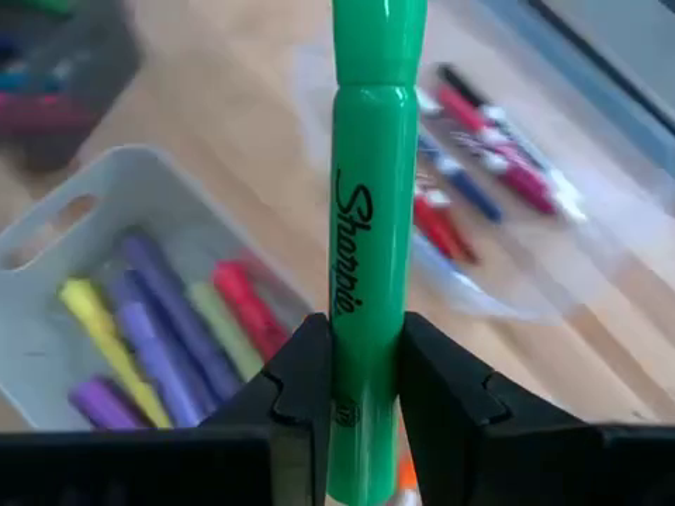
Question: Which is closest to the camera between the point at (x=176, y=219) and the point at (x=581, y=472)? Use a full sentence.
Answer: Comparing how far the point at (x=176, y=219) and the point at (x=581, y=472) are from the camera, the nearer is the point at (x=581, y=472).

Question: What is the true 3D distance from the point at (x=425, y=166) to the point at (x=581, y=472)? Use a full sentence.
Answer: The distance separating the point at (x=425, y=166) and the point at (x=581, y=472) is roughly 29.4 cm.

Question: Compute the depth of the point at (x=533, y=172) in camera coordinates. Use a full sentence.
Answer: The camera is separated from the point at (x=533, y=172) by 31.6 cm.

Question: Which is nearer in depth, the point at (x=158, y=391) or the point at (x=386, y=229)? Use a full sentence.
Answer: Comparing the point at (x=158, y=391) with the point at (x=386, y=229), the nearer to the camera is the point at (x=386, y=229).

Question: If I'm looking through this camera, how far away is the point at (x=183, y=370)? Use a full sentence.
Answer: The range from the camera to the point at (x=183, y=370) is 25.8 cm.

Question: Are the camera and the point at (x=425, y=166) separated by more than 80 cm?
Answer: Nope

